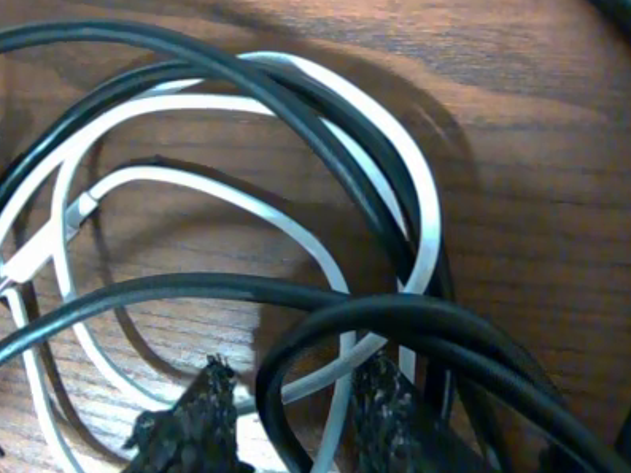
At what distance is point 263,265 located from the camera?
0.109 m

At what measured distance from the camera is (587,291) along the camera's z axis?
3.79 inches

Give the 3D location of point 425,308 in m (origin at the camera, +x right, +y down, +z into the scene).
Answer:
(0.016, 0.011, 0.079)

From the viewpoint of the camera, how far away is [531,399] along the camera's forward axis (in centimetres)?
7.6

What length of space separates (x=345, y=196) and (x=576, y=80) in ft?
0.155

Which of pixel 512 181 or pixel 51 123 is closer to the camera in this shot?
pixel 512 181

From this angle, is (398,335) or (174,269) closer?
(398,335)

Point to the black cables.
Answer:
(105,32)

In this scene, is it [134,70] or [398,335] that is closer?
[398,335]

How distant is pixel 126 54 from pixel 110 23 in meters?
0.012

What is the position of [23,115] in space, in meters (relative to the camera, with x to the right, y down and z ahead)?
(-0.073, -0.030, 0.122)

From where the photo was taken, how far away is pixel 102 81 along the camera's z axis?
11.7 cm

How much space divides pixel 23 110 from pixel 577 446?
0.133 m

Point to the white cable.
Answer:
(414, 149)

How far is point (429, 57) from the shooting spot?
0.102m

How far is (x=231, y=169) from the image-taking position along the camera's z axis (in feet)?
0.362

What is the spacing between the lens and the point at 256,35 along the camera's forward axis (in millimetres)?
109

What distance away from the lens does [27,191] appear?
0.379 feet

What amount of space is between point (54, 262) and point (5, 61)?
55 mm
